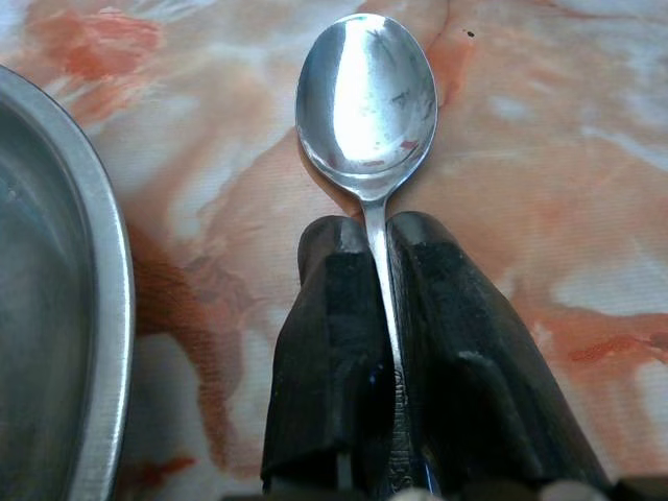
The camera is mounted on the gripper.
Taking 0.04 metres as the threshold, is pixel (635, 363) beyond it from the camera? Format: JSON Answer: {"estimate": true}
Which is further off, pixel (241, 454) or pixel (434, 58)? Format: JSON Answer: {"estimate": "pixel (434, 58)"}
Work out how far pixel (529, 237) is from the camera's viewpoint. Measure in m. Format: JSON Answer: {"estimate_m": 0.108}
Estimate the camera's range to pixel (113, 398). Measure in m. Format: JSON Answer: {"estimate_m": 0.060}
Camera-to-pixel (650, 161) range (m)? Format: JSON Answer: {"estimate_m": 0.118}
